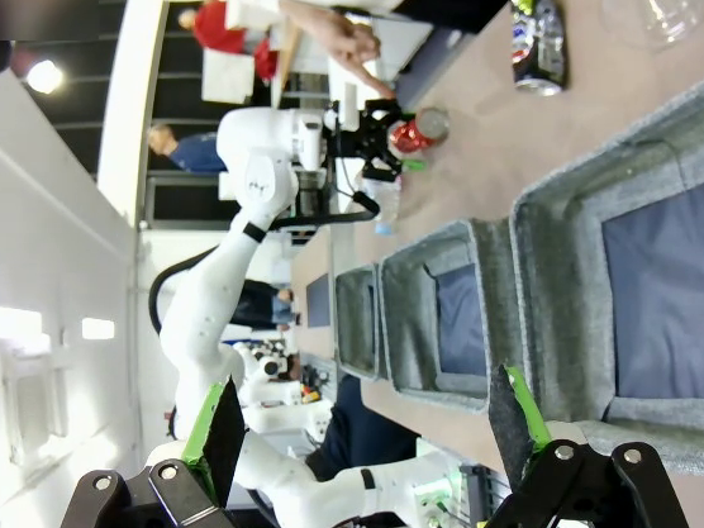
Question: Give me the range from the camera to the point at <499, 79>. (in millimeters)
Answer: 550 mm

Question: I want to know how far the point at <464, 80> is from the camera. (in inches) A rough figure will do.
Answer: 25 in

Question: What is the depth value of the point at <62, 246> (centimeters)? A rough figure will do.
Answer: 317 cm

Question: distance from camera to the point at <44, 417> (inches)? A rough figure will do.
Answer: 101 in

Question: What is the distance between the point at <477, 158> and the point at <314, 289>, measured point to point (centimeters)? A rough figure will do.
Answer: 178 cm

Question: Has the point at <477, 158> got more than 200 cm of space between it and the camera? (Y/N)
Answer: N

